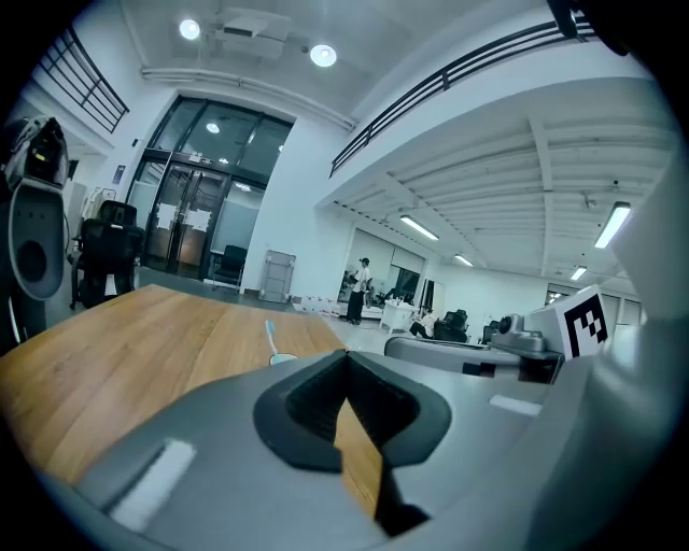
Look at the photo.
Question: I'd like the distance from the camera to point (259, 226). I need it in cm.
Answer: 325.5

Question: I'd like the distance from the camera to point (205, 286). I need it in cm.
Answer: 288.8

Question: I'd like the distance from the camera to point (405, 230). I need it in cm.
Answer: 443.4

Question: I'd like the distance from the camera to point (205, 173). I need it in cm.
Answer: 270.3

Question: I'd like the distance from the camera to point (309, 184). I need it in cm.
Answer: 358.7

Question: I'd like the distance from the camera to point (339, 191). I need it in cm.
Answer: 265.5

